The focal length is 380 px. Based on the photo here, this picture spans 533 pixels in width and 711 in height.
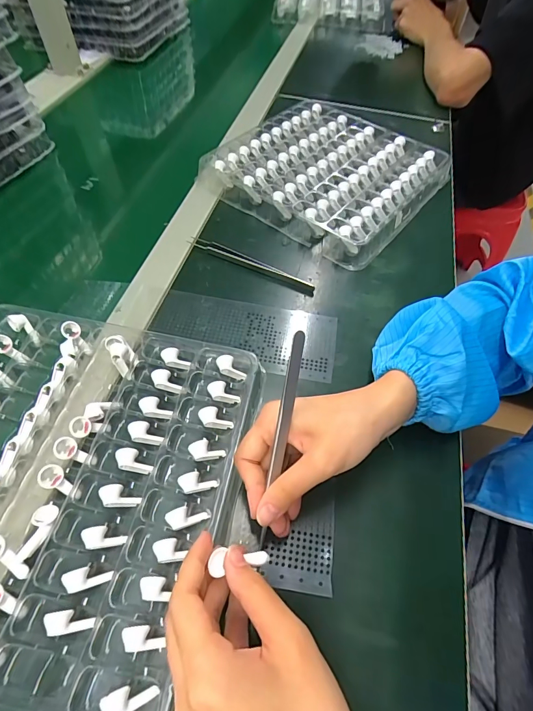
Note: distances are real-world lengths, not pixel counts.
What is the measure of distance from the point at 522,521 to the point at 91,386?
37.7 cm

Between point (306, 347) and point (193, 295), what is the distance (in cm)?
13.3

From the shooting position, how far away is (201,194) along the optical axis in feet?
1.606

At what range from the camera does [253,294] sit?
15.89 inches

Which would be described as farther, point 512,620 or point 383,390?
point 512,620

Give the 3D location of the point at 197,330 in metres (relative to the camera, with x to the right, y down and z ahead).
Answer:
(-0.068, -0.025, 0.373)

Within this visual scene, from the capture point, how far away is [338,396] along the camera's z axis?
26.4cm

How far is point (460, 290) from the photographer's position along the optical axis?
344 mm

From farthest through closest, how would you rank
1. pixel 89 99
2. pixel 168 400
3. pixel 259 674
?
pixel 89 99 → pixel 168 400 → pixel 259 674

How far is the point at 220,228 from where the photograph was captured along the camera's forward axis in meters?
0.461

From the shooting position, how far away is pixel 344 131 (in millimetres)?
547

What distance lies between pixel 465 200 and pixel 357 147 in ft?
1.850

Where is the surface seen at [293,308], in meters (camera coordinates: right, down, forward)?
(0.028, -0.049, 0.394)

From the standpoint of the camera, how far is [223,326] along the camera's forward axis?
0.377 metres

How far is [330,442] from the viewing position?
235mm

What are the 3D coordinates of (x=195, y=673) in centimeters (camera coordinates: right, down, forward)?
(-3.1, 13.8, 16.4)

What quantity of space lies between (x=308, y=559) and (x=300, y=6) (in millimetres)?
1073

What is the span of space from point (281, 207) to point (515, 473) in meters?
0.370

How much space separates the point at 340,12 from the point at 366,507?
989 mm

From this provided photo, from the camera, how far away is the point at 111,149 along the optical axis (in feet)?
2.729

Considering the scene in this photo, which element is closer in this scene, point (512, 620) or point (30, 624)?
point (30, 624)

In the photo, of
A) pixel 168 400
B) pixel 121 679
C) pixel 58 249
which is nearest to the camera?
pixel 121 679

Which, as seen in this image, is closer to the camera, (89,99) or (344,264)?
(344,264)
